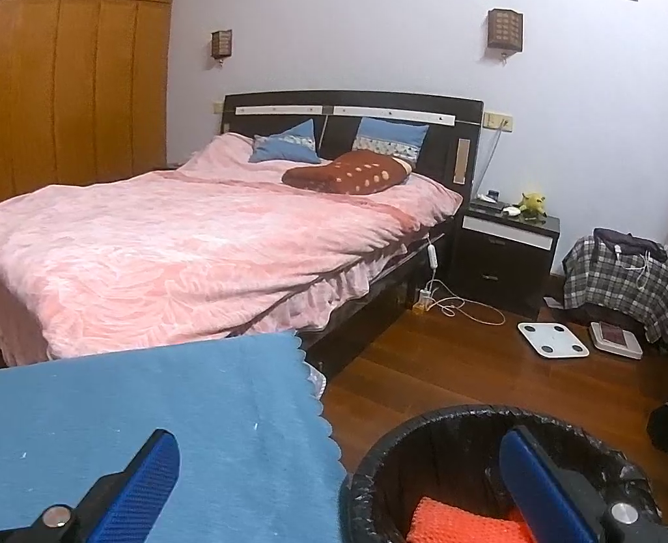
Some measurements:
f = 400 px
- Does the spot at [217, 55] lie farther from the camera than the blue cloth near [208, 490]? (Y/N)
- Y
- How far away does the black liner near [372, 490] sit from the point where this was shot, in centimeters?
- Close to 33.1 centimeters.
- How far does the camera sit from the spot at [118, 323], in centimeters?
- The depth is 66.2 centimeters.
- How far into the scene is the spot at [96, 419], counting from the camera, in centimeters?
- Looks like 41.4 centimeters.
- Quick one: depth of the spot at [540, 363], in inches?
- It's about 57.0 inches away.
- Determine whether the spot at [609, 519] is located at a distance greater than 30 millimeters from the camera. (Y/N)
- Y
